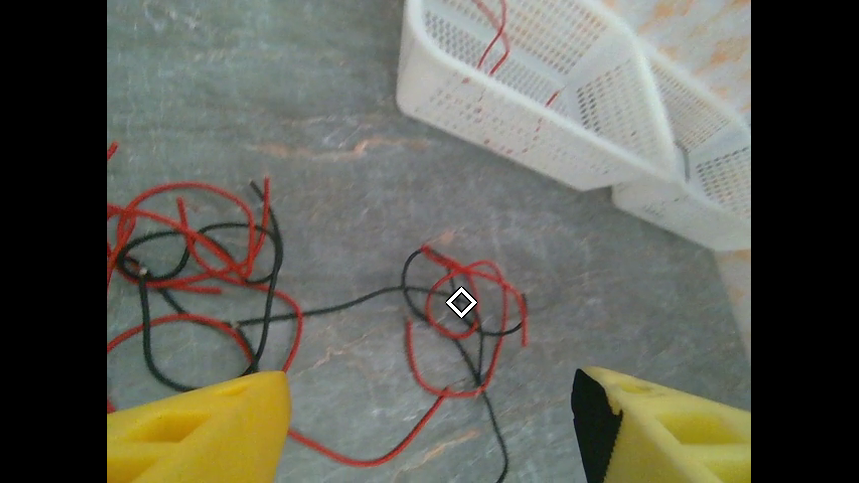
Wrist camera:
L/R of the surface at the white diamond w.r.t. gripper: right
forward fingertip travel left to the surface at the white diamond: 8.9 inches
